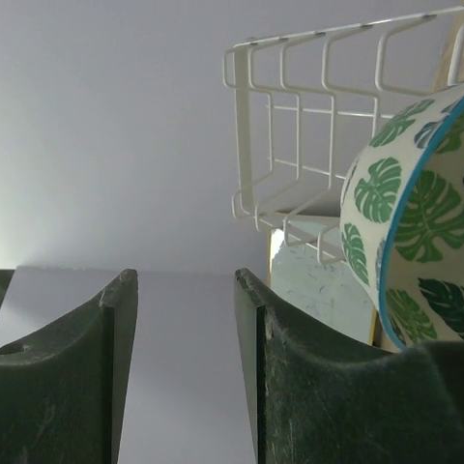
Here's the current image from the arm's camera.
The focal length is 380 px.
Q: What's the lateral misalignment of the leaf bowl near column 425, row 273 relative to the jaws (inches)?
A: 4.5 inches right to line up with the leaf bowl near column 425, row 273.
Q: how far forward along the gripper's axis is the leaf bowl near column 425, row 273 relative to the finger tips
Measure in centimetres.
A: Around 1.7 centimetres to go.
